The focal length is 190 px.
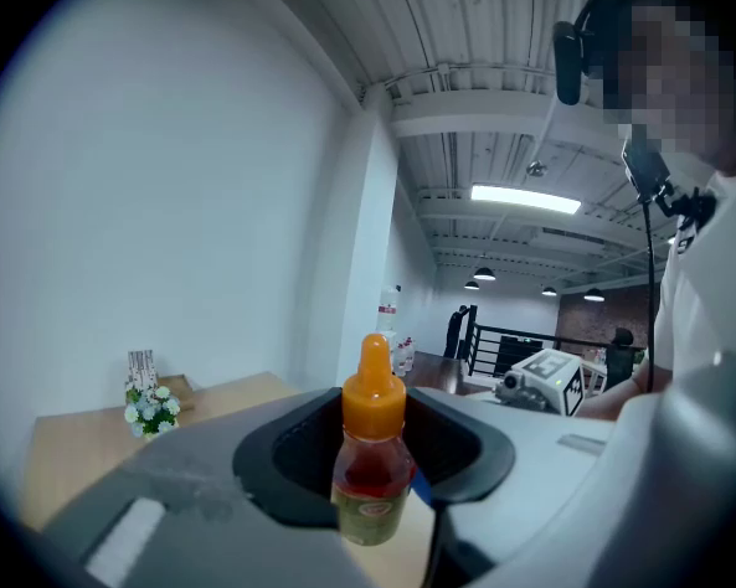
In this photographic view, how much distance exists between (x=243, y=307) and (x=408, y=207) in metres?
2.652

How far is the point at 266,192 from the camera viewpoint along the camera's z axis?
749 millimetres

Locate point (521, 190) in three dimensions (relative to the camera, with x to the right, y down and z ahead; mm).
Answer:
(1515, -1003, 1383)

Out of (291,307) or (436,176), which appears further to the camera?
(436,176)

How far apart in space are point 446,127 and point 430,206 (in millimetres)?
1895

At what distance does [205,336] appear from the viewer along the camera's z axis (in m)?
0.593

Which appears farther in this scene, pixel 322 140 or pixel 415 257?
pixel 415 257

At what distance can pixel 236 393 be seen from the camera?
611 millimetres

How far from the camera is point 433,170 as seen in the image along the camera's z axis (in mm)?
2302

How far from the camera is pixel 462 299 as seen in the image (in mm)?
4619

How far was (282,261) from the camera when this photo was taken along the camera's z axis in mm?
914

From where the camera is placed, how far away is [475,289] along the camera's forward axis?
4.662 meters

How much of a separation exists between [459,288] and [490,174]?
309.9cm

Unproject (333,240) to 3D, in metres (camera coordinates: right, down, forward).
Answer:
(-0.218, -0.339, 1.131)

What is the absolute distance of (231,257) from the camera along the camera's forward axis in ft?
2.178

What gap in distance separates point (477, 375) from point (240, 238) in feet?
11.843

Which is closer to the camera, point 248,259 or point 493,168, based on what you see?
point 248,259

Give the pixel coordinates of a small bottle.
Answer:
[370,468]
